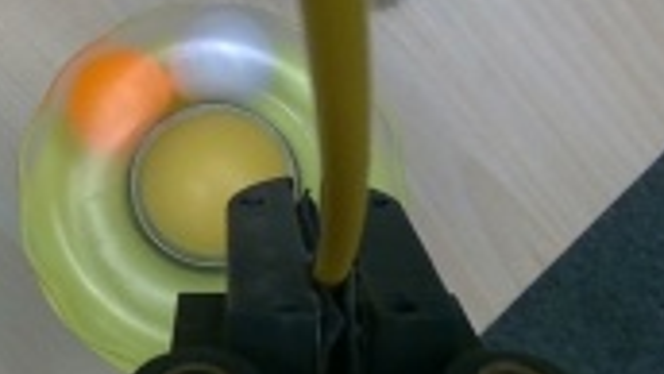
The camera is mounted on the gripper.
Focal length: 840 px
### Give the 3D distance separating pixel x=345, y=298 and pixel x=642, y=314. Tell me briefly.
113.5 centimetres or so.

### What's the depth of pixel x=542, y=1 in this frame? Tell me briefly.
Pixel x=542, y=1 sits about 34.0 centimetres away.

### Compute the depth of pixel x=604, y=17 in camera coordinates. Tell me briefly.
34.9 centimetres, roughly.

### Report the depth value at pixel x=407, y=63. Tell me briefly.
Around 32.6 centimetres.

